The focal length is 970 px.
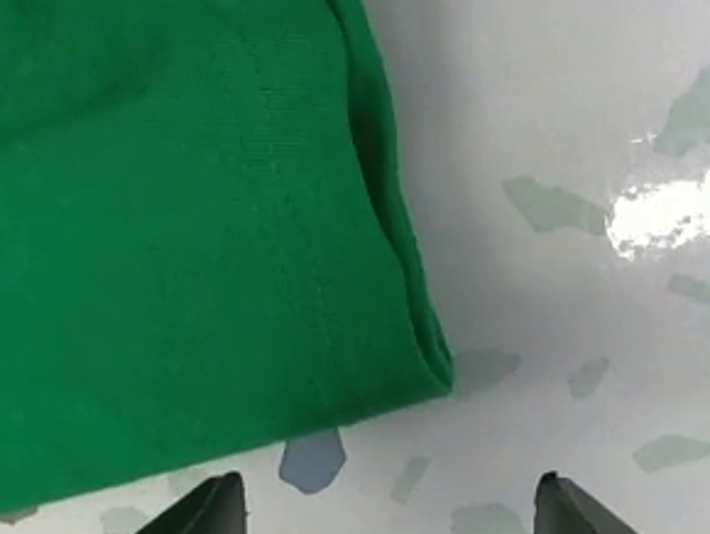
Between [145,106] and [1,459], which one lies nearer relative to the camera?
[145,106]

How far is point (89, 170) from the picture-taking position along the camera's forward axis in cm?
15.6

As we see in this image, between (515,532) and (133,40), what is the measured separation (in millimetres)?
107

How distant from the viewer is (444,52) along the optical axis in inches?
6.01

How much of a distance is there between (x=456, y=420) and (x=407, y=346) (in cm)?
2.0

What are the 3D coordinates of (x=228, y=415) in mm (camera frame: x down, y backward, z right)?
(26, -169, -22)

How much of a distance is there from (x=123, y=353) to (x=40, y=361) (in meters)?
0.01

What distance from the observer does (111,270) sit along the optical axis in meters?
0.16

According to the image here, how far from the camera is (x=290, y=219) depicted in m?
0.16

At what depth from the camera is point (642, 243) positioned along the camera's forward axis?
0.16 metres

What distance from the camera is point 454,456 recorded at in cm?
17.2

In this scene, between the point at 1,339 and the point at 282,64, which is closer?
the point at 282,64

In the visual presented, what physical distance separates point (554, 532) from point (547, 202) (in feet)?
0.18

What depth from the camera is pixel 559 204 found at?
0.16 m

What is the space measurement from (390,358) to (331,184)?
31 millimetres

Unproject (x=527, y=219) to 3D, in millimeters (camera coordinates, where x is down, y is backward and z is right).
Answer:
(-8, -158, 28)

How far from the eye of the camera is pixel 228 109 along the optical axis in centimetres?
15.0

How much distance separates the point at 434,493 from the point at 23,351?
0.253 feet

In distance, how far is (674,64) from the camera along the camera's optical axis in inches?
5.89

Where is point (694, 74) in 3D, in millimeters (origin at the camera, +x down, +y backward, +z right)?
(-29, -150, 52)

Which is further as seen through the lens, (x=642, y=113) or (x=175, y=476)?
(x=175, y=476)
